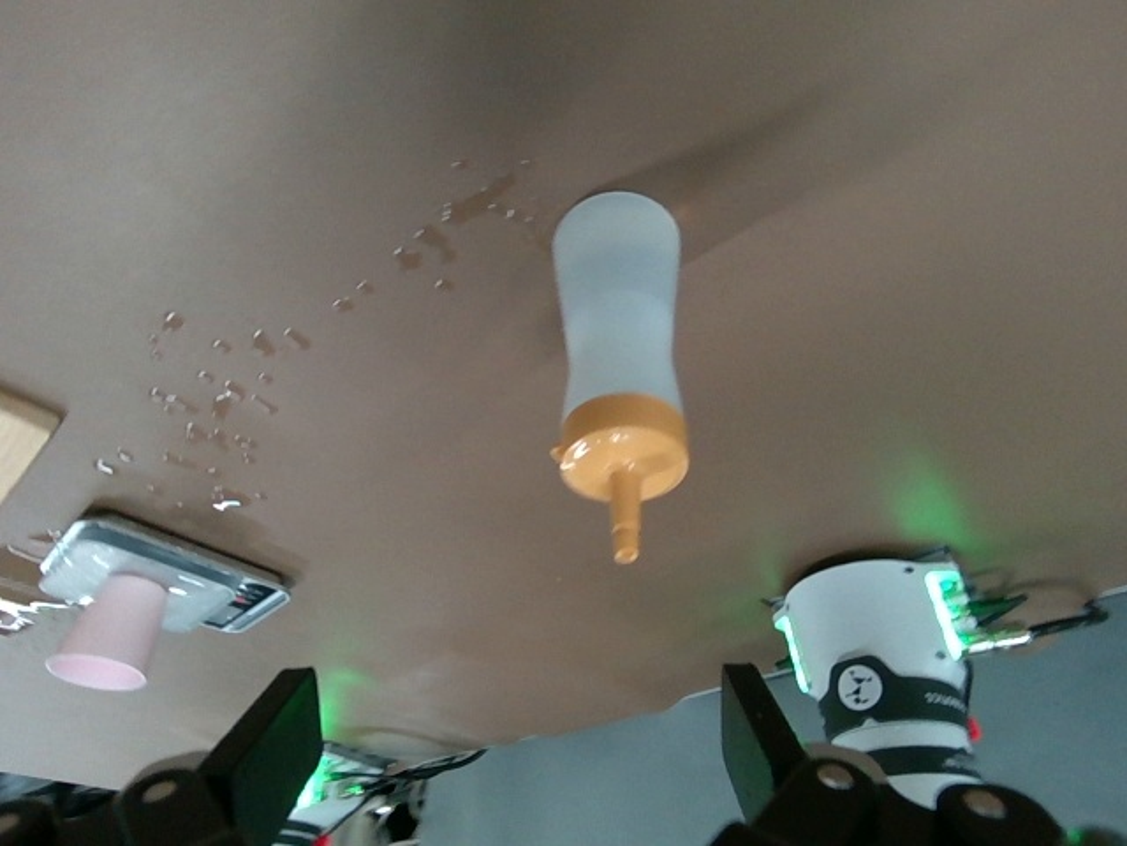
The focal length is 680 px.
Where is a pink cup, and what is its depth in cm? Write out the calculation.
Position in the image: (108, 647)
Edge pixels: (91, 686), (123, 573)
Apparent span = sqrt((123 - 91)**2 + (686 - 573)**2) = 117 px
True span ~ 9.9 cm
Depth = focal length * true span / apparent span = 680 * 9.9 / 117 = 57.5 cm
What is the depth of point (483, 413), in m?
0.50
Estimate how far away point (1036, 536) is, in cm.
61.2
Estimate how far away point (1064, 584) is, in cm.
68.0
